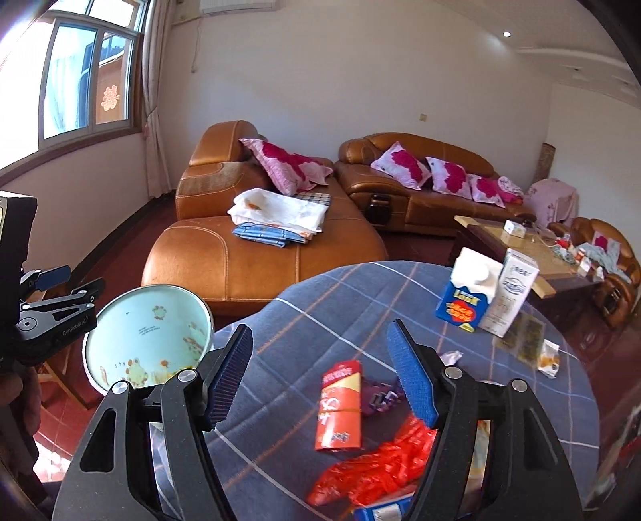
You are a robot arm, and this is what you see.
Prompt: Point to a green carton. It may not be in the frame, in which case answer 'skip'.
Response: skip

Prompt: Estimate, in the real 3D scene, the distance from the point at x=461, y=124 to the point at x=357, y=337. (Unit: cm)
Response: 319.2

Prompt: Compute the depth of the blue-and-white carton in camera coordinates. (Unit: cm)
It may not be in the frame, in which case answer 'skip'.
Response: 30.4

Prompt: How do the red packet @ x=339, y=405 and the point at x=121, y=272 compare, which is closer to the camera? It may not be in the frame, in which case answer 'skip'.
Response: red packet @ x=339, y=405

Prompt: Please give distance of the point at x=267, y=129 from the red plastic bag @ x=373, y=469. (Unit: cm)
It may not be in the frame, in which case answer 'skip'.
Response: 264.2

